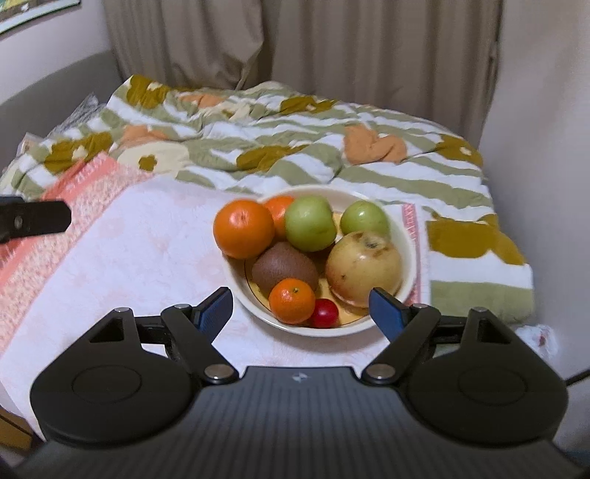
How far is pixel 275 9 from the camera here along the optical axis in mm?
1003

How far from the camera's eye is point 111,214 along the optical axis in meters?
0.360

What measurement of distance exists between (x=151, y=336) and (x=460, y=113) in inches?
59.17

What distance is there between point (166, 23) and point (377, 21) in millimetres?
1085

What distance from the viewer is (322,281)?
277 mm

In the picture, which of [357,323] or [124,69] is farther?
[124,69]

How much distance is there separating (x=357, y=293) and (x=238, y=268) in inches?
4.57

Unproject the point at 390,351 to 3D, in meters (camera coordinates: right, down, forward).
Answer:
(0.025, 0.034, 0.066)

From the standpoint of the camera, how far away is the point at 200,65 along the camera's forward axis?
120.9 cm

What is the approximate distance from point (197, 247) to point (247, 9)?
1217 mm

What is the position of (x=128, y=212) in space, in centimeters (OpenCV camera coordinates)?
(-26.1, -2.3, 36.5)

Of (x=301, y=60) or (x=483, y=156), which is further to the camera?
(x=301, y=60)

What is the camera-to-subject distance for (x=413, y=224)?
1.143ft

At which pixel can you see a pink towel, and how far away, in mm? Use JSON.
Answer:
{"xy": [140, 258], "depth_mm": 303}

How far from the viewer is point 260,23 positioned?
100.5 cm

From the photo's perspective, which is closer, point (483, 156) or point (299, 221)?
point (299, 221)

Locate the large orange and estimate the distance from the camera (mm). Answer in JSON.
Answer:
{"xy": [243, 228], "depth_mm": 244}

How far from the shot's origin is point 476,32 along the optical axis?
0.807m

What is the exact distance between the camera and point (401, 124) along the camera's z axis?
3.342 feet
